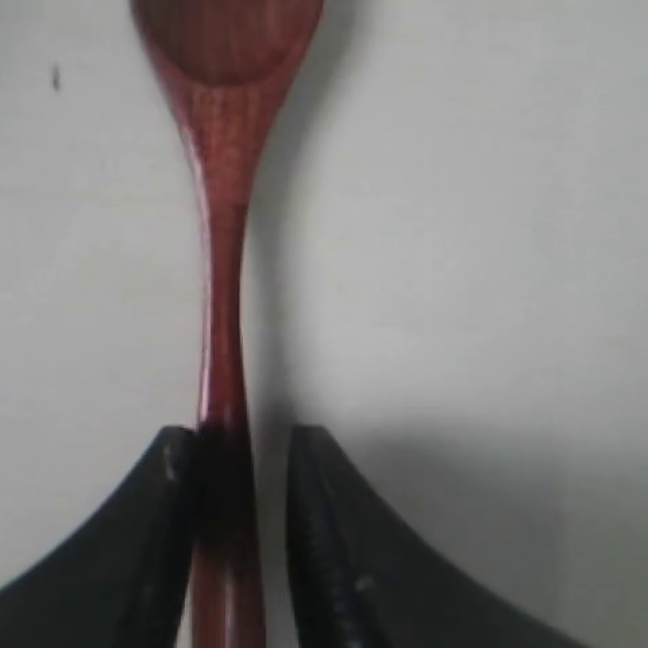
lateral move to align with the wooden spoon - 0.4 cm to the left
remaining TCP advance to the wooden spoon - 3.5 cm
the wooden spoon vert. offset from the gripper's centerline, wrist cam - 7.0 cm up
